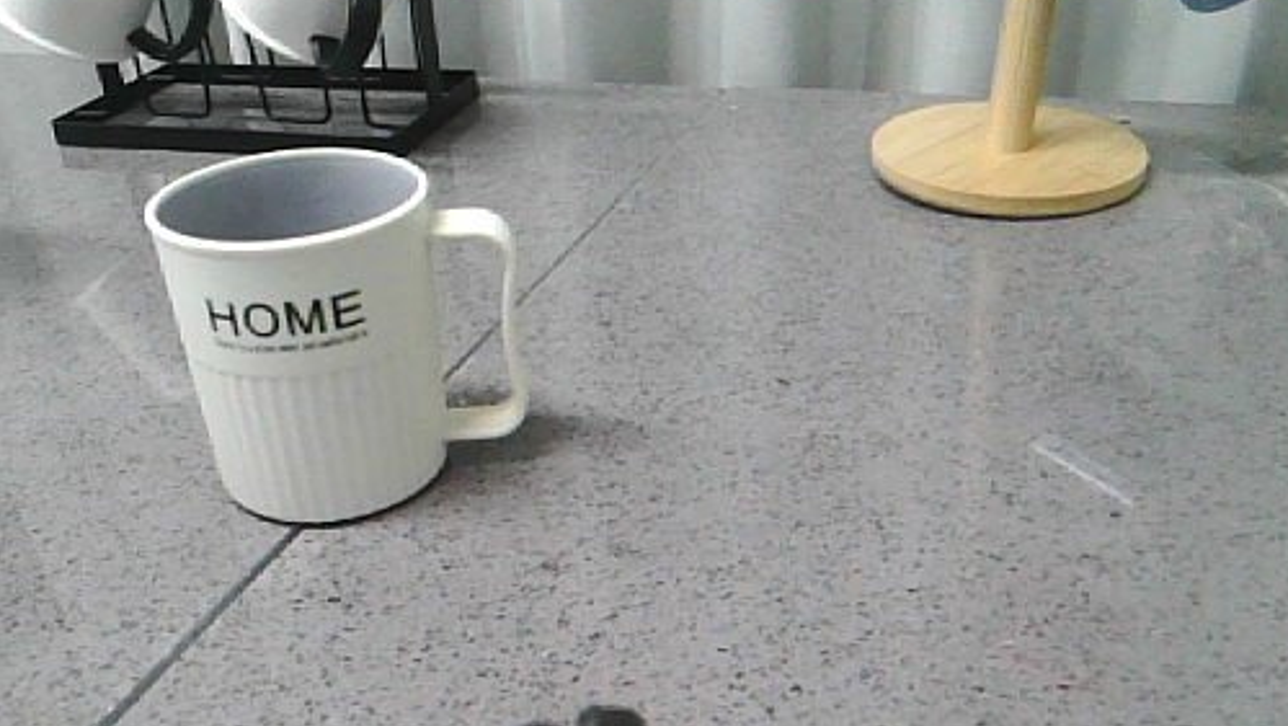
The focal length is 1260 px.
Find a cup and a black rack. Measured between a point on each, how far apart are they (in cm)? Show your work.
Cup: pixel (295, 251), depth ≈ 33.8 cm
Black rack: pixel (192, 104), depth ≈ 79.9 cm
Difference across the image ≈ 24.1 cm
Depth difference = 79.9 - 33.8 = 46.1 cm
Straight-line distance = sqrt(difference across the image^2 + depth difference^2) = sqrt(24.1^2 + 46.1^2) = 52.0 cm
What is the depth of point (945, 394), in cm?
43.7
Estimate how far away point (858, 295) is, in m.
0.510
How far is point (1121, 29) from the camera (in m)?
0.677
